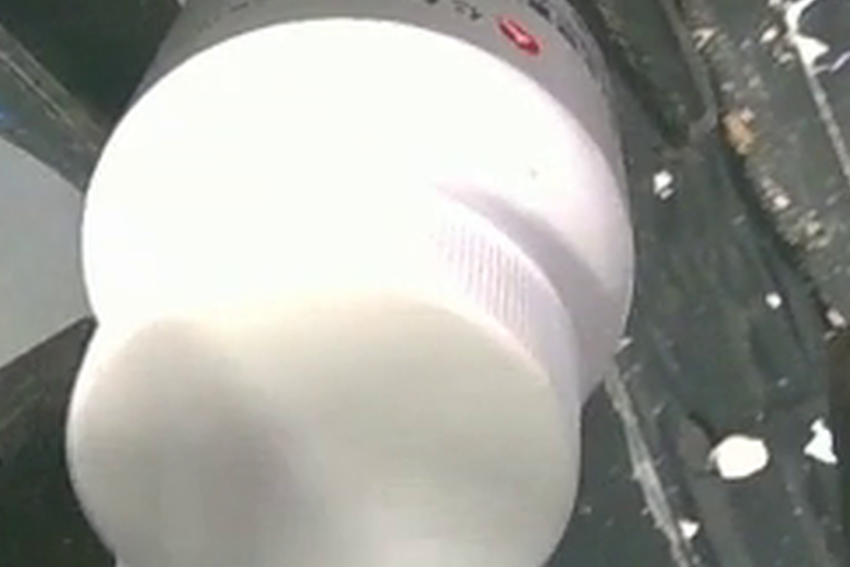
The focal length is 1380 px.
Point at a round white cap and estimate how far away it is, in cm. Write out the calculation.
Pixel: (327, 418)
Edges: (71, 423), (578, 423)
Apparent span = 578 - 71 = 507 px
Real span ~ 3.9 cm
Distance from the camera = focal length * real span / apparent span = 1380 * 3.9 / 507 = 10.6 cm
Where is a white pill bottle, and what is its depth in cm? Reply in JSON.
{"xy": [358, 236], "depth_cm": 9.9}
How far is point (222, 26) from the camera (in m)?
0.123
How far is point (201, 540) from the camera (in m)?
0.109
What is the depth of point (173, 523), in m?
0.108
